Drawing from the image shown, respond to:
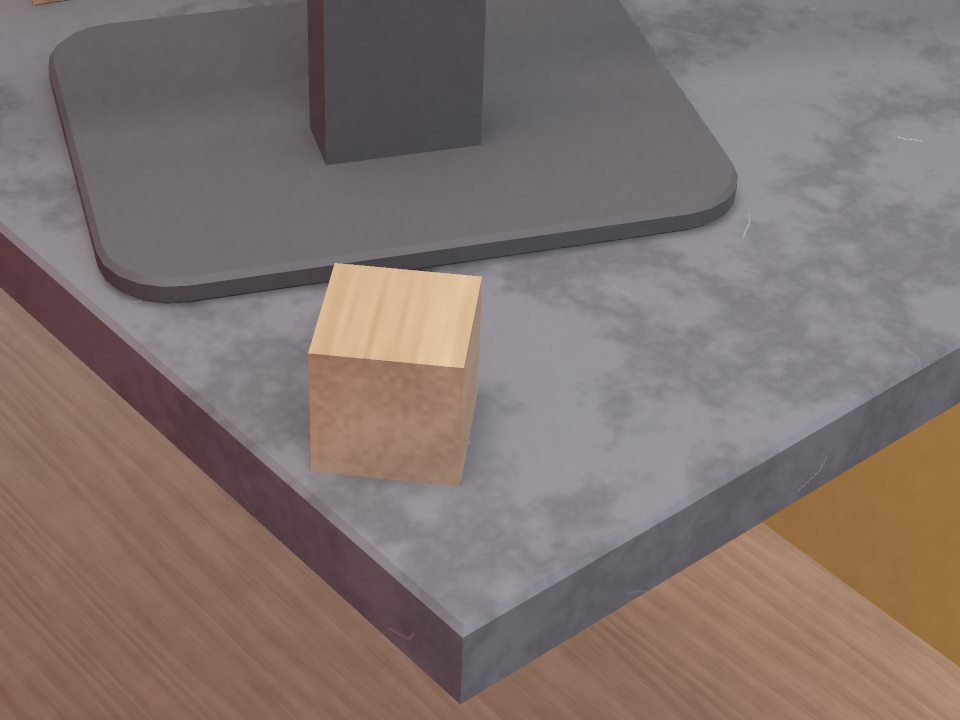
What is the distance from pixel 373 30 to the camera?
0.708 meters

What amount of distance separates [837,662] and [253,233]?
1101 mm

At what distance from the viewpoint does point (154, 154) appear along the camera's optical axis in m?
0.737

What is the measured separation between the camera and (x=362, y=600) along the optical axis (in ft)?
2.021

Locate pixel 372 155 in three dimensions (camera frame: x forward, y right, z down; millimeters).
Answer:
(738, -37, -70)

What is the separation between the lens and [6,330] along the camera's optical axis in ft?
6.597

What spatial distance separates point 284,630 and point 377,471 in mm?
1115

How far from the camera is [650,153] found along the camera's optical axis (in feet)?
2.451

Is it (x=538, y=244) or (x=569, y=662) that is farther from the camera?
(x=569, y=662)

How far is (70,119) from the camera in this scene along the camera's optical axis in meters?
0.753

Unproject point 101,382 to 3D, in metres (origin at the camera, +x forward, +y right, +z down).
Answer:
(1.955, -0.343, 0.020)

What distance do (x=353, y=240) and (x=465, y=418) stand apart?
0.106 m

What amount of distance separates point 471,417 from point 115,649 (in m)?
1.110

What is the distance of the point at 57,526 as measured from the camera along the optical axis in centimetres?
180.3

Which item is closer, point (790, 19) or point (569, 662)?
point (790, 19)

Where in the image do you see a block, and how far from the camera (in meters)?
(394, 374), 0.600 meters

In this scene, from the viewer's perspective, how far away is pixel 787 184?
75.3 cm
